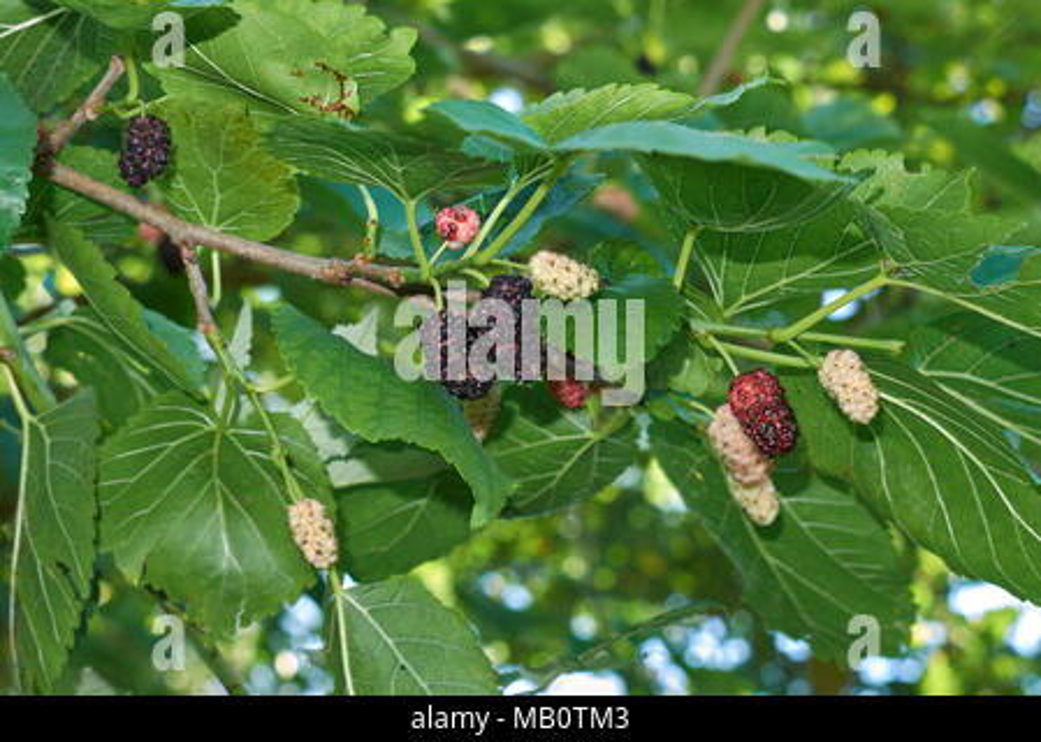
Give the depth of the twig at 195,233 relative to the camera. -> 381 mm
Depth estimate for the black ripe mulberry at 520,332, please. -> 346 mm
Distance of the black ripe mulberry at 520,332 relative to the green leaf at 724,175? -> 49 mm
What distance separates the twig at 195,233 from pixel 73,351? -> 93 mm
